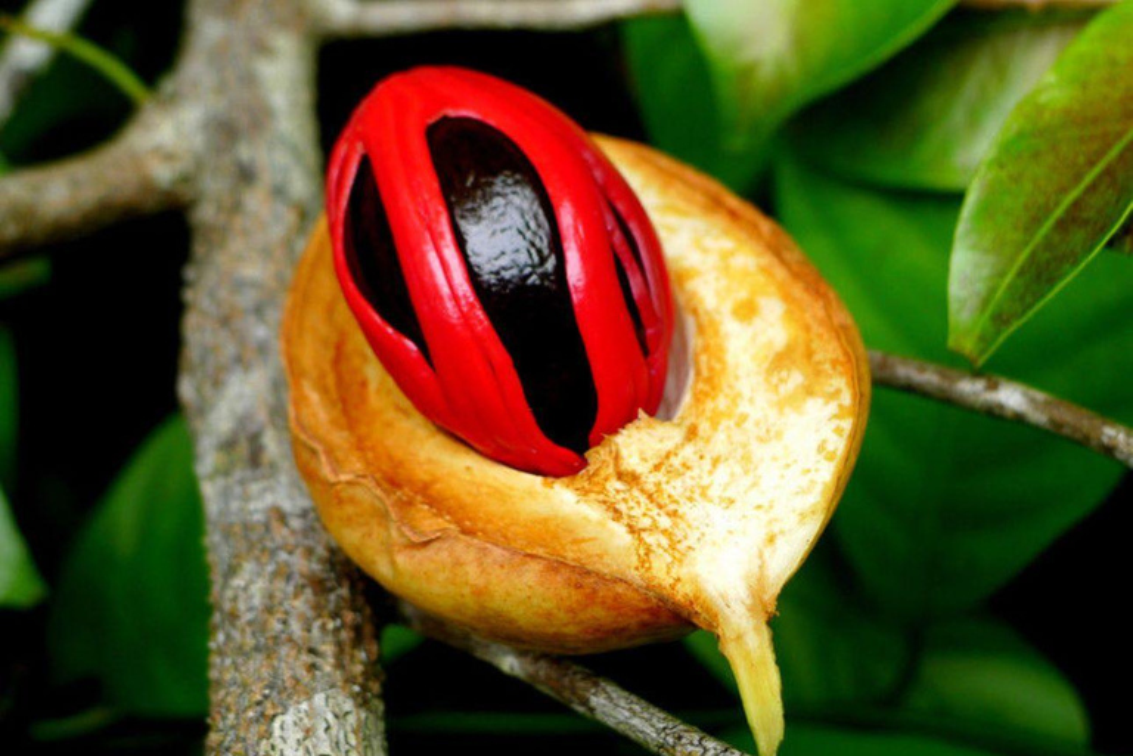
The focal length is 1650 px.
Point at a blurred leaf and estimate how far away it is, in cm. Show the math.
Pixel: (140, 586)
Endpoints: (126, 710), (158, 427)
Apparent span = √((158 - 126)² + (710 - 427)²) = 285 px
Real span ≈ 3.5 cm
Depth = focal length × real span / apparent span = 1650 × 3.5 / 285 = 20.3 cm
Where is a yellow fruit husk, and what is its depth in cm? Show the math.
Pixel: (638, 483)
Endpoints: (319, 510), (863, 412)
Apparent span = √((863 - 319)² + (510 - 412)²) = 553 px
Real span ≈ 5.0 cm
Depth = focal length × real span / apparent span = 1650 × 5.0 / 553 = 14.9 cm
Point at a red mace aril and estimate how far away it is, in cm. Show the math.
Pixel: (499, 266)
Endpoints: (384, 80), (602, 437)
Apparent span = √((602 - 384)² + (437 - 80)²) = 418 px
Real span ≈ 3.9 cm
Depth = focal length × real span / apparent span = 1650 × 3.9 / 418 = 15.4 cm
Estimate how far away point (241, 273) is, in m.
0.191
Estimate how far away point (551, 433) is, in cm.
15.6
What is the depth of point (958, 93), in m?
0.187
